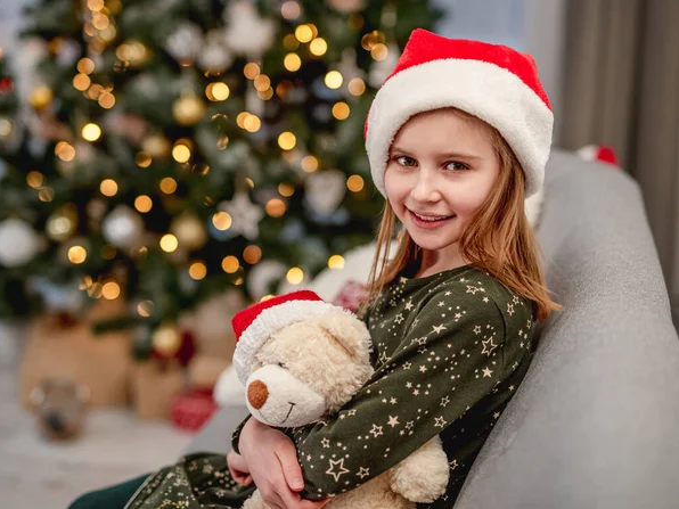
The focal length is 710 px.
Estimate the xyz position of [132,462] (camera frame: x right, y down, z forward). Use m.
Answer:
(-0.71, 0.71, 2.42)

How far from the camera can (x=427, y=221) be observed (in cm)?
104

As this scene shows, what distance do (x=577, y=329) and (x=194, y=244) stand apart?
199 cm

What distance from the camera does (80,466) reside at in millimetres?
2393

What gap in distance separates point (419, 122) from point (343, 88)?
5.26 ft

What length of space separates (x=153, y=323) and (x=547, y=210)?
1631 mm

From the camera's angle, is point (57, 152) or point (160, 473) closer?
point (160, 473)

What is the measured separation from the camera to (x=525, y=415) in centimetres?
74

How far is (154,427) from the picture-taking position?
269cm

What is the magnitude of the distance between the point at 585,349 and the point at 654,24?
2.01m

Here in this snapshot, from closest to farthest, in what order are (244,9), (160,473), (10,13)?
(160,473)
(244,9)
(10,13)

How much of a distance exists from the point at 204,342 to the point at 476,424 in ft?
6.49

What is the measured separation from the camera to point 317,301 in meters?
1.03

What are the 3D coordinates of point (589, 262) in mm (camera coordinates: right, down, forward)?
(381, 12, 1080)

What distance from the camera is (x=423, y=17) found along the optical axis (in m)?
2.46

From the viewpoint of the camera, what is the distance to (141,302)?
2.79 metres

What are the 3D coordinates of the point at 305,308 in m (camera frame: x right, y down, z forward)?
(-0.05, 0.08, 1.00)

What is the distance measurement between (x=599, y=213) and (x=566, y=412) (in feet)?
2.45

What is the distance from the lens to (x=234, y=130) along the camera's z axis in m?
2.56

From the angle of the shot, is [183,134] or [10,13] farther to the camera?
[10,13]

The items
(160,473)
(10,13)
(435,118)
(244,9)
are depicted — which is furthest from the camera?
(10,13)

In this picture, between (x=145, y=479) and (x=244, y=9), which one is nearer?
(x=145, y=479)

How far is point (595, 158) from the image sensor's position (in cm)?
197
